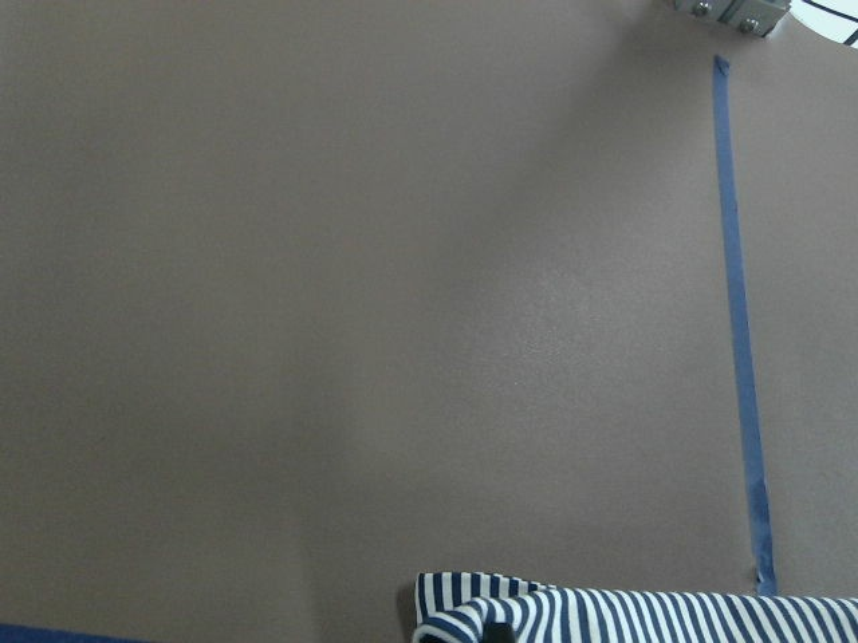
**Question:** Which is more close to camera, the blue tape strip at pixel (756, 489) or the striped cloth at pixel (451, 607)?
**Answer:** the striped cloth

